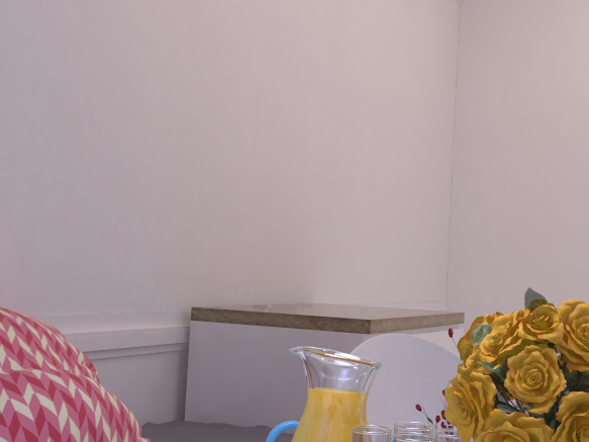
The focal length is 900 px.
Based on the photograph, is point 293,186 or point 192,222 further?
point 293,186

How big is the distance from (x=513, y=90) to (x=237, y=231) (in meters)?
2.89

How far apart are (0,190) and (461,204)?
12.6 feet

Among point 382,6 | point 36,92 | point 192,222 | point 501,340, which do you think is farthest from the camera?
point 382,6

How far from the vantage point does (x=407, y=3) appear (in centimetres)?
497

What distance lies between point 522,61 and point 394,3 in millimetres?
1254

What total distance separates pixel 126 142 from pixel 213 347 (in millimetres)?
733

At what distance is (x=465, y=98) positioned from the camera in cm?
579

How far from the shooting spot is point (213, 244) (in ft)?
10.7

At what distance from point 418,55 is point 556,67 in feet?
3.28

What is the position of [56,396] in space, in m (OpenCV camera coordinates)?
(-0.48, 0.36, 1.88)

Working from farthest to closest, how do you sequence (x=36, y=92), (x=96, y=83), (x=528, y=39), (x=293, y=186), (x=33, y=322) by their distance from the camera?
(x=528, y=39)
(x=293, y=186)
(x=96, y=83)
(x=36, y=92)
(x=33, y=322)

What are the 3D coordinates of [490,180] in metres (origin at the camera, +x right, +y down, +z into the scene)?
(1.26, -0.26, 5.67)

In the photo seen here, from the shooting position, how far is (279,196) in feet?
12.1

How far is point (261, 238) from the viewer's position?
356cm

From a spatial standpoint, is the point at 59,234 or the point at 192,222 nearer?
the point at 59,234

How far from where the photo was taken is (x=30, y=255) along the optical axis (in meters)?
2.46

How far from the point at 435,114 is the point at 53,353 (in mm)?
3802

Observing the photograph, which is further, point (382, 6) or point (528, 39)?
point (528, 39)

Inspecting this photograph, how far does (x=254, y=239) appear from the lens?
3.51m

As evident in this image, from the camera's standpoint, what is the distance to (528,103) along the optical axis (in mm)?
5593

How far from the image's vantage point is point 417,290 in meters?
5.25

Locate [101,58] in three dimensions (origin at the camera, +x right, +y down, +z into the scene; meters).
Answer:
(-0.56, -0.48, 2.69)
